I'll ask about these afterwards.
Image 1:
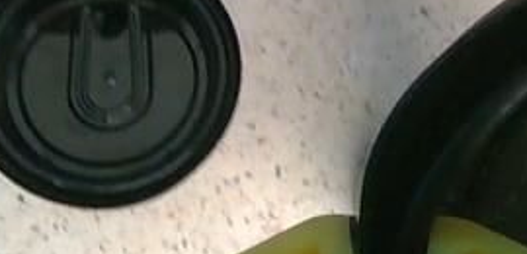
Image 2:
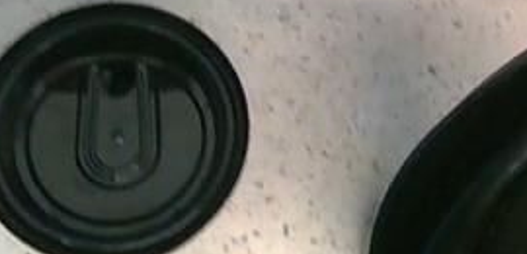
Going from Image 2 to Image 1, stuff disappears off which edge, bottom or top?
Top.
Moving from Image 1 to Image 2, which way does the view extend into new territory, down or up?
Up.
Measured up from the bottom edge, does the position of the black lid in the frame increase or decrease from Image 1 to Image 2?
Decrease.
